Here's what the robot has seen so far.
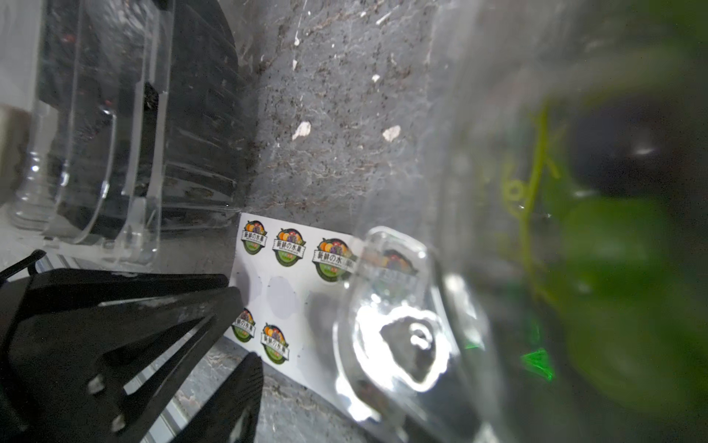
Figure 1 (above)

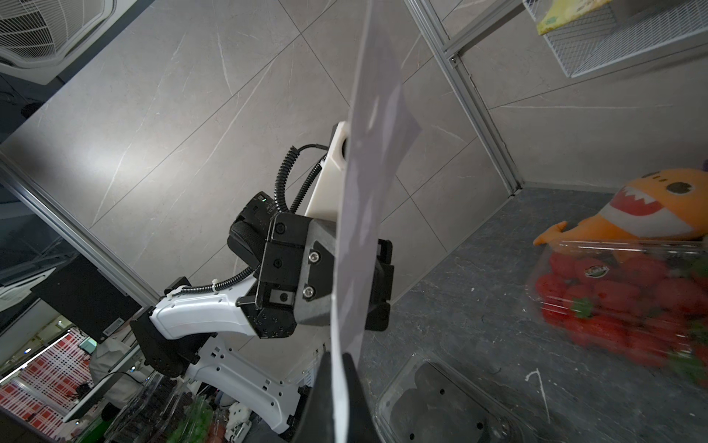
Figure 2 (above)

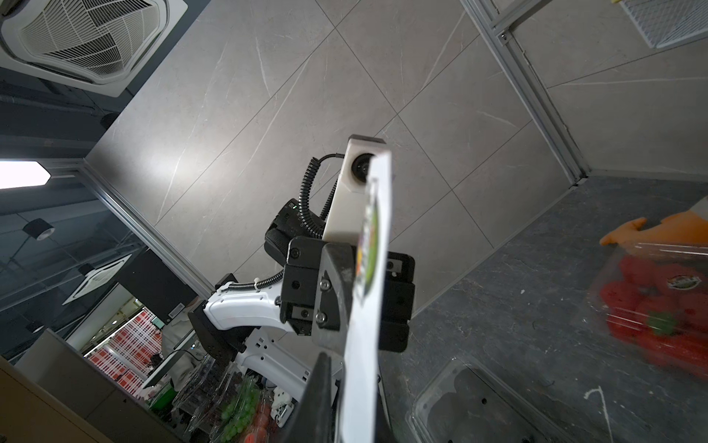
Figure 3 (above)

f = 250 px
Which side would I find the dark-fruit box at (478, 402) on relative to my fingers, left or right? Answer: The answer is right.
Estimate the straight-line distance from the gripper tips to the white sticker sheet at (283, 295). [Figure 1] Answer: Around 5.1 cm to the white sticker sheet at (283, 295).
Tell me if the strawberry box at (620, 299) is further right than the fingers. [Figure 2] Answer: Yep
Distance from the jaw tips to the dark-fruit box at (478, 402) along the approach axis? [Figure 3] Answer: Close to 14.8 cm.
